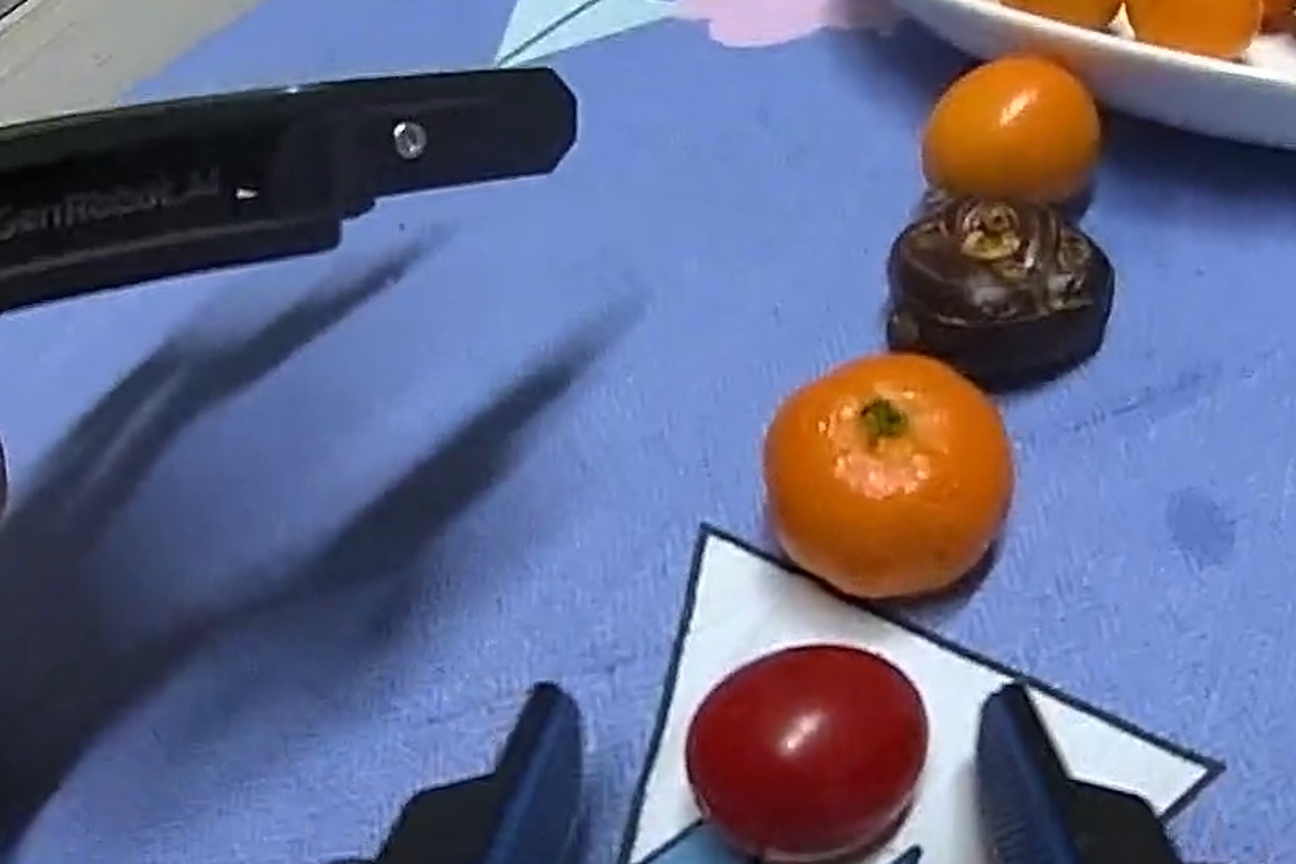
Input: What's the straight distance from the small red tomato at column 806, row 753 over to the white oval plate at column 1272, row 102? Use centimeters.
Output: 16.1 centimeters
Input: What is the depth value of the white oval plate? Use centimeters.
Output: 17.6 centimeters
Input: Tell me how wide the small red tomato at column 806, row 753 is. Use centimeters.
Output: 3.0 centimeters
